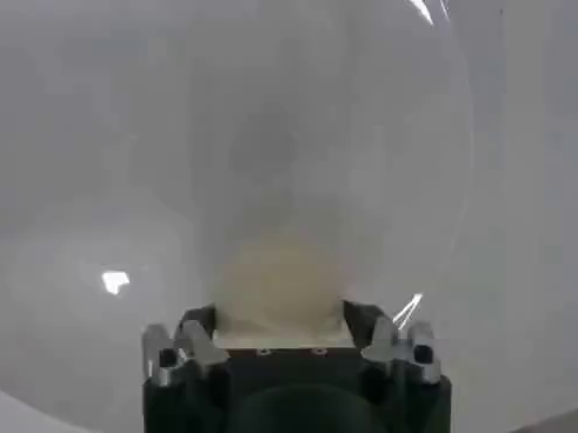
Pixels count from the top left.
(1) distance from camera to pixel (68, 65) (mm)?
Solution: The depth is 180 mm.
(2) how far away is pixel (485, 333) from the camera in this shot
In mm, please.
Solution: It's 294 mm away.
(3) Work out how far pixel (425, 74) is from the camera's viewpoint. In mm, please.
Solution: I'd estimate 237 mm.
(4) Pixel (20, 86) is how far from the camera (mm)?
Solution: 174 mm, roughly.
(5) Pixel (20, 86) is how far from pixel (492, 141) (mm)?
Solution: Best guess: 282 mm.
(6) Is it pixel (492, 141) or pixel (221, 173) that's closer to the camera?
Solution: Going with pixel (221, 173).
